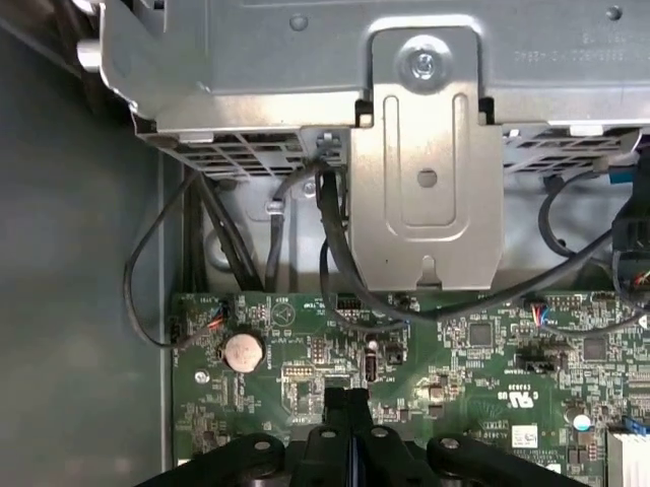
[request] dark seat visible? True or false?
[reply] false
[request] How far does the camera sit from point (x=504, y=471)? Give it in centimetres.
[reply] 9.3 centimeters
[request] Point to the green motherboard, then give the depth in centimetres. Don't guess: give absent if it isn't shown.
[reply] (x=478, y=355), 20.8 centimeters
